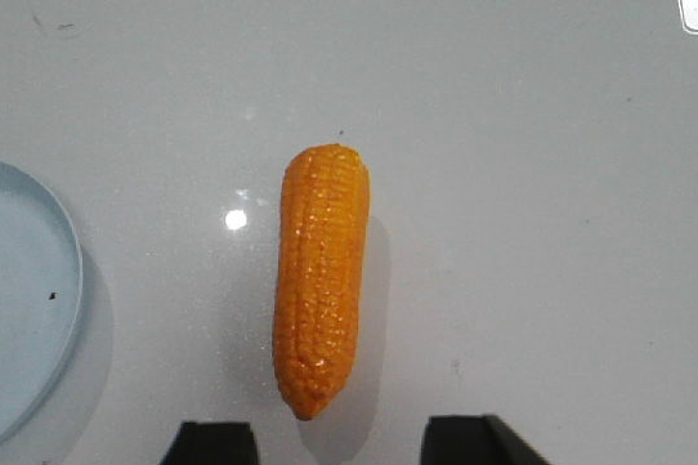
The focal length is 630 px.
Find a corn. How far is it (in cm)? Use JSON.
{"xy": [326, 196], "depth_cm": 29.6}
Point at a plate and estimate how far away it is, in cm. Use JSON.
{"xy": [0, 254], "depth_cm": 34.7}
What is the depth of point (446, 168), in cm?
35.4
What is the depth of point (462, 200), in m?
0.345
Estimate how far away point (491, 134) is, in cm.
36.1
